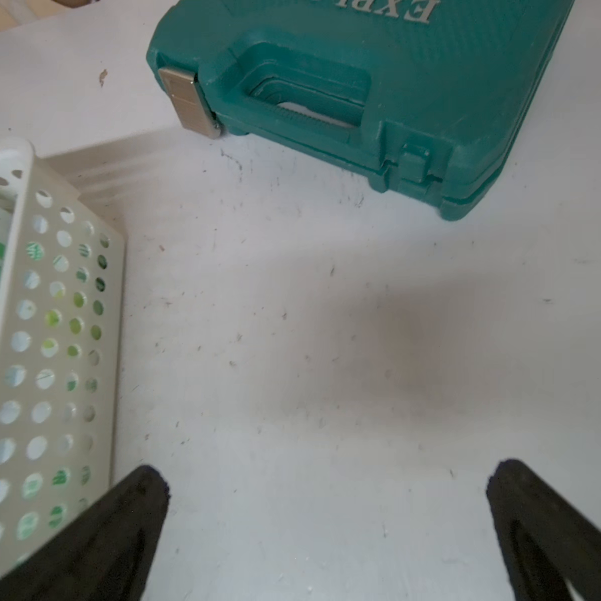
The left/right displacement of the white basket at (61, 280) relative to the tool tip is 14 centimeters to the left.
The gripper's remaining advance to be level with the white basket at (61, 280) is 10 centimeters.
